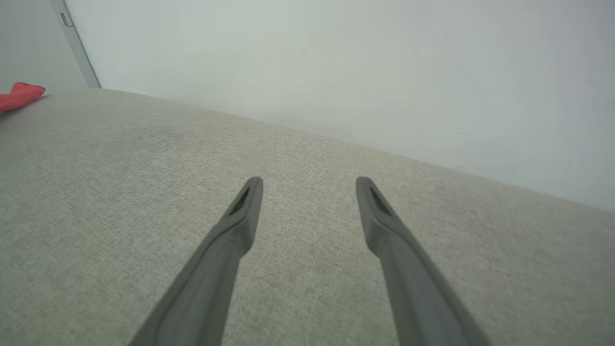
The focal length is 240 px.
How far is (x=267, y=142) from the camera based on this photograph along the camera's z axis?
276 millimetres

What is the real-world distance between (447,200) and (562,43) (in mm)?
298

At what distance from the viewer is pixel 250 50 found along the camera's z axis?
47.4cm

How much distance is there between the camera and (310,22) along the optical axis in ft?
1.316

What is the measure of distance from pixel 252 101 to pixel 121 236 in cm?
43.4

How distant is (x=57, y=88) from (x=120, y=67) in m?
0.199

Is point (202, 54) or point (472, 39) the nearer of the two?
point (472, 39)

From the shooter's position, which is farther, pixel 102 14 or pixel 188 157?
pixel 102 14

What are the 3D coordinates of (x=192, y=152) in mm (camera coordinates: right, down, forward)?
(-118, -19, 245)

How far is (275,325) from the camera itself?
11.6 centimetres

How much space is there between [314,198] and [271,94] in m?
0.373

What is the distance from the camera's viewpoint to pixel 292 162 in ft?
0.787

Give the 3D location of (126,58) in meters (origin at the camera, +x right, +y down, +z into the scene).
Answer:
(-0.504, -0.316, 0.644)

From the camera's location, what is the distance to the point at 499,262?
0.151 metres

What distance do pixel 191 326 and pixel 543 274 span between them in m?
0.207

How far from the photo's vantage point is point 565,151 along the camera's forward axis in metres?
0.340

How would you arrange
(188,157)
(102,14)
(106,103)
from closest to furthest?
(188,157)
(106,103)
(102,14)

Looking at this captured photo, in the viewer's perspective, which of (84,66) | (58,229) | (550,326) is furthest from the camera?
(84,66)

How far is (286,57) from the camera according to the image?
1.475 ft

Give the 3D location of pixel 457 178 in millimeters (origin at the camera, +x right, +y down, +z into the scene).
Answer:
(158, 8, 240)

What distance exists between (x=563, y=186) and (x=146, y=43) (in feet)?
3.050

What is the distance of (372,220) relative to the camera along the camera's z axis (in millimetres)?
82

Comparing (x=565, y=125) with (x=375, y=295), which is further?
(x=565, y=125)
